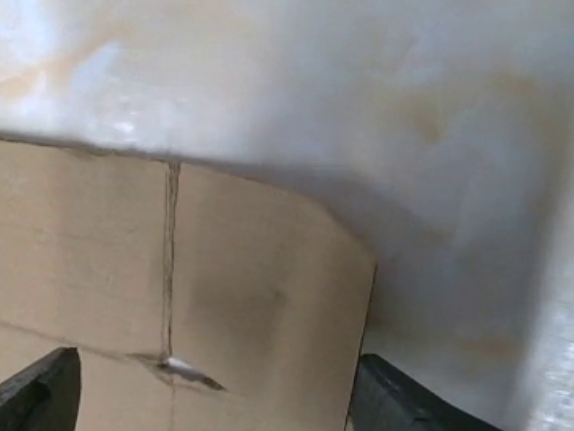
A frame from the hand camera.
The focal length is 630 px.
Taking depth into account, the point at [250, 314] and the point at [481, 245] are 0.060 m apart.
The photo places the point at [360, 65] at a depth of 0.145 m.
The point at [250, 314] lies at roughly 0.165 m from the camera.
The Euclidean distance from the point at [360, 65] to the point at [489, 367] measures 0.076 m.
From the viewpoint of this photo, the point at [489, 367] is 0.150 m away.
